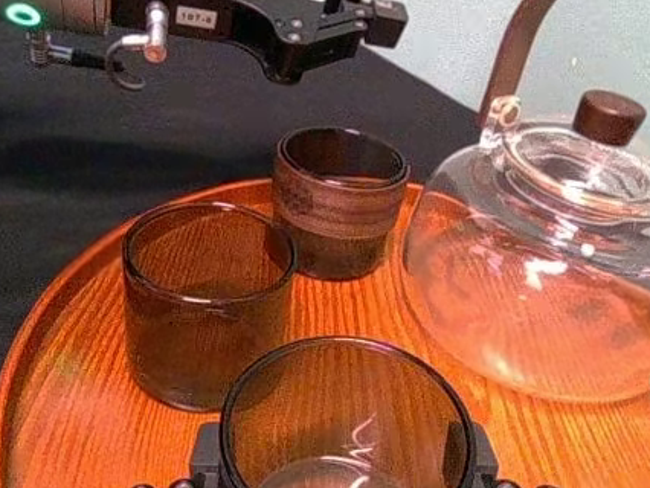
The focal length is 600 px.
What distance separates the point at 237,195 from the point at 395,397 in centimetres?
22.0

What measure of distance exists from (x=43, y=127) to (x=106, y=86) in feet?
0.315

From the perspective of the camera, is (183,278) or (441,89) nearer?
(183,278)

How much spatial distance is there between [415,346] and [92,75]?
40.3cm

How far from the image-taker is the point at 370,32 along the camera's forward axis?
31.7 centimetres

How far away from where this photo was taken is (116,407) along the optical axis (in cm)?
23.5

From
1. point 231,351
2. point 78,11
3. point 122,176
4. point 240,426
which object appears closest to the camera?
point 240,426

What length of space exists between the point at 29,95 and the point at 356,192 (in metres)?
0.328

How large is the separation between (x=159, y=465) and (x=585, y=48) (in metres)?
0.461

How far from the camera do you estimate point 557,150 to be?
10.47 inches

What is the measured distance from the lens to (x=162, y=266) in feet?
0.843

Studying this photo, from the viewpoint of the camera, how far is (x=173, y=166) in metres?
0.416

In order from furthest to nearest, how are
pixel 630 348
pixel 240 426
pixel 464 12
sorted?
1. pixel 464 12
2. pixel 630 348
3. pixel 240 426

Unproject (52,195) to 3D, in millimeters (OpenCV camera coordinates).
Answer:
(-166, -29, 365)

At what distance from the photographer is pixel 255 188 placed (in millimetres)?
380

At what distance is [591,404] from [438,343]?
0.244ft

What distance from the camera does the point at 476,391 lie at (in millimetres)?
272

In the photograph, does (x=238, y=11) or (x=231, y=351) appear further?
(x=238, y=11)

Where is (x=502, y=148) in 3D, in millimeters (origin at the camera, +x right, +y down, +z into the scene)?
(83, -44, 281)

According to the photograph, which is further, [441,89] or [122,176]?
[441,89]

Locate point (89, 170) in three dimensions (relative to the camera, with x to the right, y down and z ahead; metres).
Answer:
(-0.157, -0.049, 0.398)

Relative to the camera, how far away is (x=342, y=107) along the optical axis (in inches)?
21.93

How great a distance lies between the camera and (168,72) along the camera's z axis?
57.0 cm
